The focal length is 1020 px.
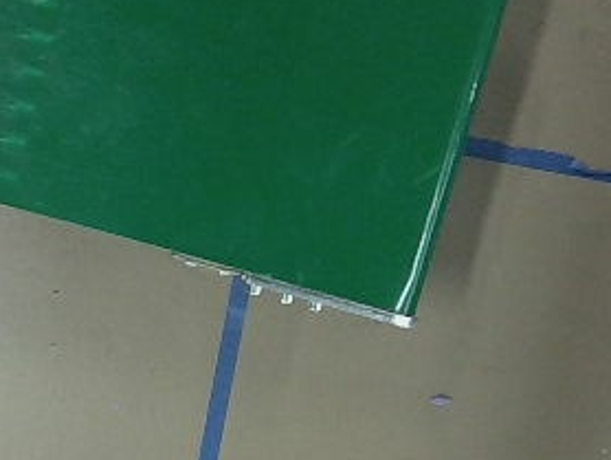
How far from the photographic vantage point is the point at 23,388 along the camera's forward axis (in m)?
0.517

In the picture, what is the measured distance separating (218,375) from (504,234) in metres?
0.165

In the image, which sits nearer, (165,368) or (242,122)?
(242,122)

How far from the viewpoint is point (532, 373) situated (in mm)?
538

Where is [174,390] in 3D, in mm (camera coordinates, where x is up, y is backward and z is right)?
(-84, -523, -68)

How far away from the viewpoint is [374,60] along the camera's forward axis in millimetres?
451

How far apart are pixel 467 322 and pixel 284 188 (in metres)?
0.142

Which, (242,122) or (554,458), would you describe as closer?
(242,122)

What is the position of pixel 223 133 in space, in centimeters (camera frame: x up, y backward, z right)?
(4.2, -44.7, -3.6)

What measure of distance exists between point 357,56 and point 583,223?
165mm

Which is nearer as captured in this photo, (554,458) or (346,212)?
(346,212)

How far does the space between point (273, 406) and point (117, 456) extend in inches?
3.41

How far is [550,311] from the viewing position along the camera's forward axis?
0.537 meters

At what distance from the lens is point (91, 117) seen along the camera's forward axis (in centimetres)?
44.2

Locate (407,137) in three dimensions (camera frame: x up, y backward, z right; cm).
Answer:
(4.0, -45.4, 4.5)

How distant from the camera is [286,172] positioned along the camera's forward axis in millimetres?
450

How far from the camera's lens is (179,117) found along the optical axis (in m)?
0.445

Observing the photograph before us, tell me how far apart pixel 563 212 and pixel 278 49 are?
182 mm

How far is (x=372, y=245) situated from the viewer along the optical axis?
0.454 m

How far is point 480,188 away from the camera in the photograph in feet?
1.736

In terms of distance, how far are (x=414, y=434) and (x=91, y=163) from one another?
0.735 ft
